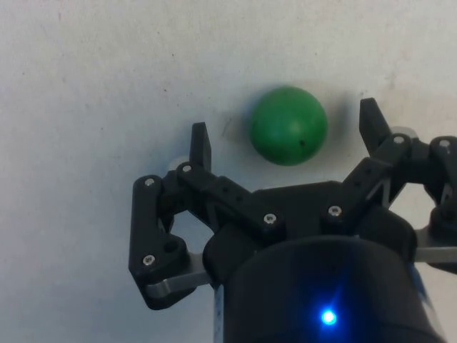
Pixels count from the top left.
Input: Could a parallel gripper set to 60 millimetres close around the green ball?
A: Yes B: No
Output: A
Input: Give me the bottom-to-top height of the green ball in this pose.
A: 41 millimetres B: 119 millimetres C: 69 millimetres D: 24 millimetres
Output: A
